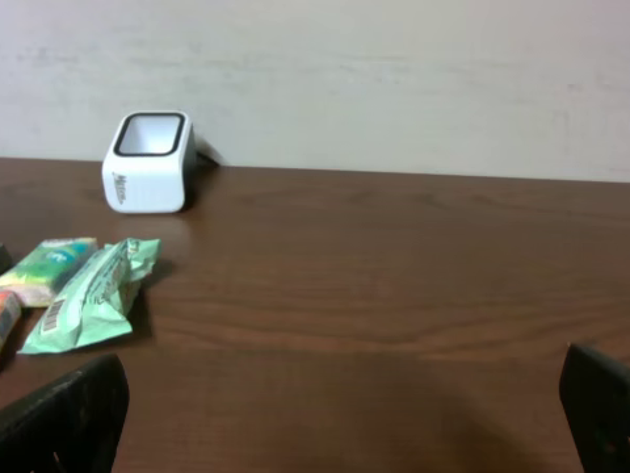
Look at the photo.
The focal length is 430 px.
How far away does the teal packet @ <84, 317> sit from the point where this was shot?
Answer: ~298 mm.
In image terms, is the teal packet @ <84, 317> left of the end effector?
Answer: Yes.
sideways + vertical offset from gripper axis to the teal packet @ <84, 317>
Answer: Left: 178 mm; down: 105 mm.
